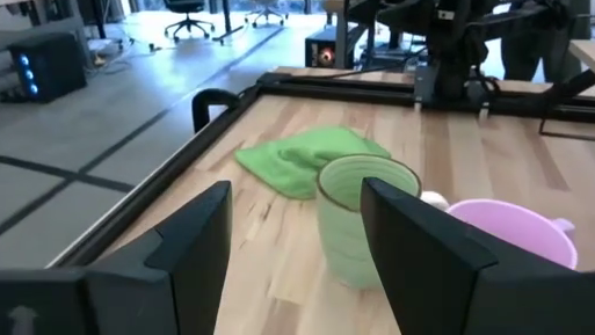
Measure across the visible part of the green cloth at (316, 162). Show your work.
Real size ~ 17.1 cm
Edges: (260, 178), (378, 145)
Apparent size = sqrt((378 - 260)**2 + (178 - 145)**2) = 123 px
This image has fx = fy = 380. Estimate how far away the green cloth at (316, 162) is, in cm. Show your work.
Distance = focal length * real size / apparent size = 380 * 17.1 / 123 = 52.8 cm
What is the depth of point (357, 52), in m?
2.713
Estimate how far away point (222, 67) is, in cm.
374.9
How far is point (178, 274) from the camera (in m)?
0.060
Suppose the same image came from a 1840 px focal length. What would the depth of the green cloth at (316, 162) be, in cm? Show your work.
Distance = focal length * real size / apparent size = 1840 * 17.1 / 123 = 255.8 cm
